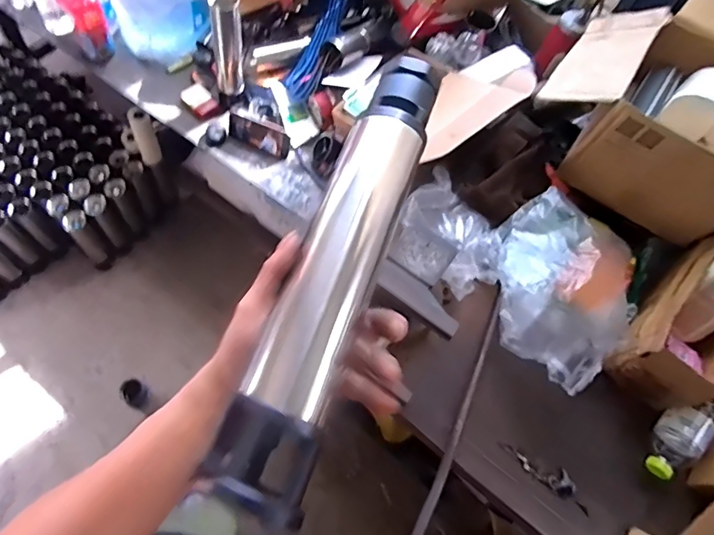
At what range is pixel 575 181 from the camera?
944 millimetres

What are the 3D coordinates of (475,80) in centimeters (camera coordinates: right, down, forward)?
(25.9, -42.1, 104.9)

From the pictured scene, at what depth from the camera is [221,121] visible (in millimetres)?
1116

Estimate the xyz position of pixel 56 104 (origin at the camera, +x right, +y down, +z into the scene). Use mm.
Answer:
(-1038, -561, 1457)

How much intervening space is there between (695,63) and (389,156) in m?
0.869

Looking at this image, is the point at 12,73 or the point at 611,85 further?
the point at 12,73

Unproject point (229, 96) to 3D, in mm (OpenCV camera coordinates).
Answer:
(-325, -437, 1126)

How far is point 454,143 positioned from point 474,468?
54.2cm

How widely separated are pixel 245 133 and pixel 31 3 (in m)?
0.820

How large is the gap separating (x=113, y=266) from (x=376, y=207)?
145.6 cm

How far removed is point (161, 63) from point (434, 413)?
1088mm

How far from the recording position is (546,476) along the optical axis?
0.826m

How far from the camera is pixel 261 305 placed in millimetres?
333

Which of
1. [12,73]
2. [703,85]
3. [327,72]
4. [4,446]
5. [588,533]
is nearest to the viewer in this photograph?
[588,533]

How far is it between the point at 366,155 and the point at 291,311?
141 mm

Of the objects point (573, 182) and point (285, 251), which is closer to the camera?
point (285, 251)

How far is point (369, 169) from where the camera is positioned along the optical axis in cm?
37.3

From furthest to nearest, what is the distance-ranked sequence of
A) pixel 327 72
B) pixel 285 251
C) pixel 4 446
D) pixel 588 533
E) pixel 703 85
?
pixel 4 446 → pixel 327 72 → pixel 703 85 → pixel 588 533 → pixel 285 251

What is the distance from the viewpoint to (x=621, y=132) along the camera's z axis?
0.825 metres

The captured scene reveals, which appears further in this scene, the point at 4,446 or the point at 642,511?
the point at 4,446

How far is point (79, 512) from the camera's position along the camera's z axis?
0.324 meters

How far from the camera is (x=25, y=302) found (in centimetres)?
145.7

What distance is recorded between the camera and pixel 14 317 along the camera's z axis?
142.2 cm
